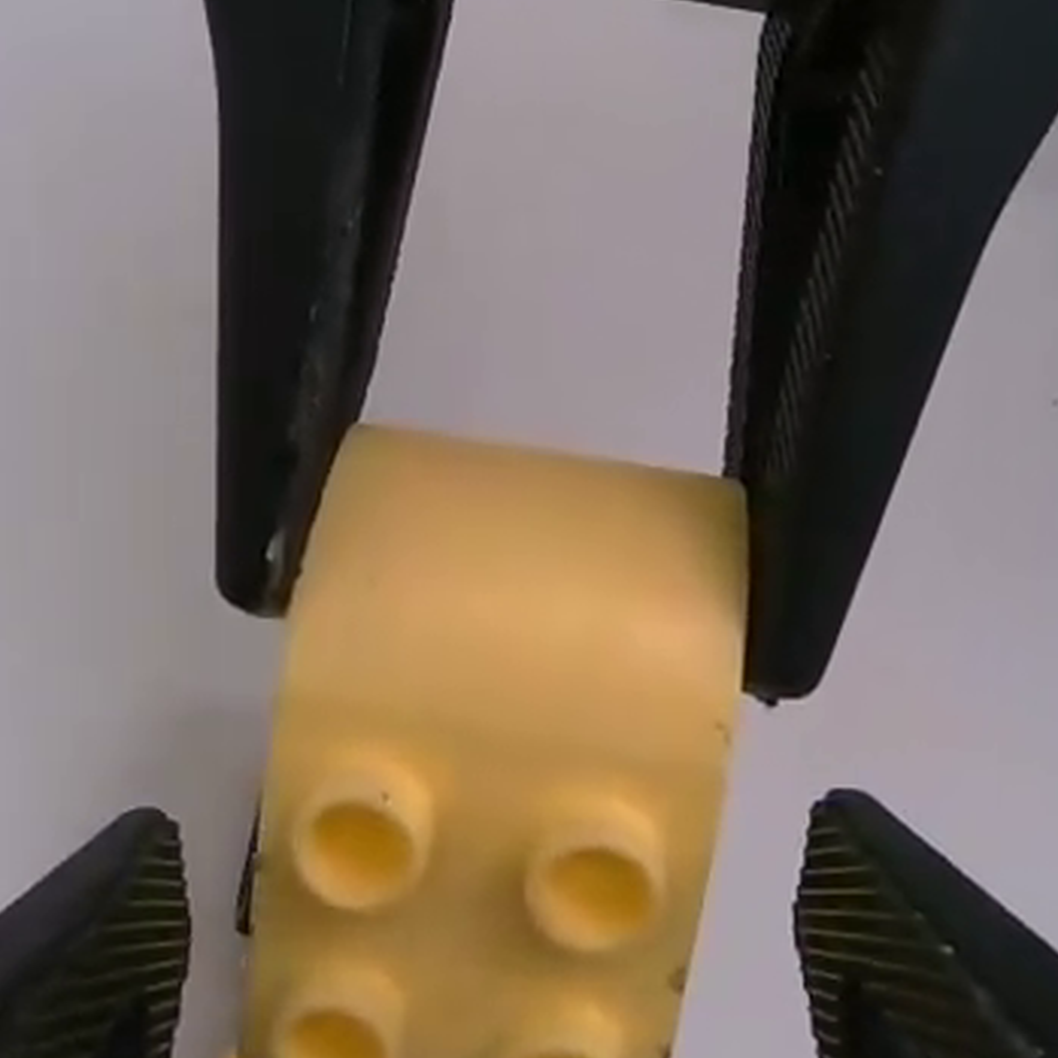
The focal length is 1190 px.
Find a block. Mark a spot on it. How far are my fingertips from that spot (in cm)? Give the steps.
Where the fingertips would meet: pixel (499, 865), depth ≈ 9.5 cm
Block: pixel (498, 762), depth ≈ 7.8 cm
Forward = object depth - fingertip depth = 7.8 - 9.5 = -1.7 cm
Right of the fingertips ≈ 0.0 cm
Down from the fingertips ≈ -1.3 cm
Distance = √(forward² + right² + down²) = √((-1.7)² + 0.0² + (-1.3)²) = 2.1 cm
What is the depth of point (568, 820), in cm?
7.7
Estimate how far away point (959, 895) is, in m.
0.074
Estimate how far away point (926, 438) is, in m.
0.306
